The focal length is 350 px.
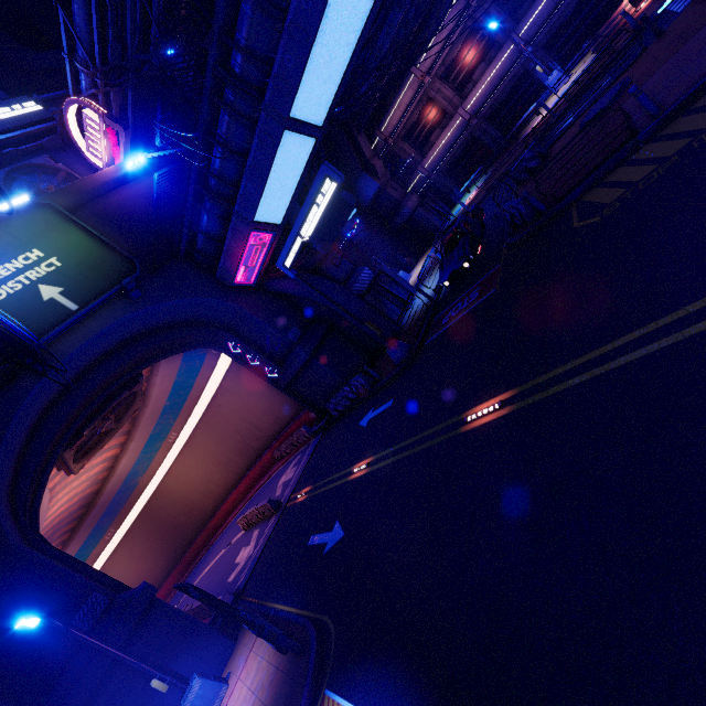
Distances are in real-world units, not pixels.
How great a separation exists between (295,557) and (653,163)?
54.8ft

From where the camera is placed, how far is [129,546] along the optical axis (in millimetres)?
37344

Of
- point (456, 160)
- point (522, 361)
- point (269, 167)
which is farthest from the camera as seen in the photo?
point (456, 160)

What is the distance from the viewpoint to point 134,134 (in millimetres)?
25938

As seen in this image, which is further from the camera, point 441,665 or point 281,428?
point 281,428

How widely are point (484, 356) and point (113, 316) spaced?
1642 centimetres

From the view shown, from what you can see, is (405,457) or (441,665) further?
(405,457)

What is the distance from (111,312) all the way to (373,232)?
21752 millimetres

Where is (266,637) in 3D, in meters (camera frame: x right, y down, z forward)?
(-2.09, 6.85, 8.52)

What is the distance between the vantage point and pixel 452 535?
7000mm

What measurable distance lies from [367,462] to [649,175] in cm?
1157

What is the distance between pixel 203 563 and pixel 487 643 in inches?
1375

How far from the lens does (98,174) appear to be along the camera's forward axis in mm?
19297

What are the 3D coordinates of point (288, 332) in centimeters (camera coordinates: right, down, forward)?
(-380, -120, 2078)

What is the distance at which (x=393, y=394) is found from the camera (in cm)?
1540

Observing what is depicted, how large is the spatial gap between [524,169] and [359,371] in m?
13.4

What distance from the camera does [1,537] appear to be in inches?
456

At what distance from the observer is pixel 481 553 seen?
614 centimetres

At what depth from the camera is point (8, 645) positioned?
34.8 feet

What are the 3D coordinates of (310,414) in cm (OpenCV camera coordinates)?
(-305, 440, 2539)

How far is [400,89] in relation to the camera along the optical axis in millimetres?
27375

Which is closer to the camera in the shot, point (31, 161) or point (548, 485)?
point (548, 485)

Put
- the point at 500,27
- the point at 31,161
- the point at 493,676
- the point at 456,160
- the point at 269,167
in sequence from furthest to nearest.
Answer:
the point at 456,160
the point at 500,27
the point at 31,161
the point at 269,167
the point at 493,676
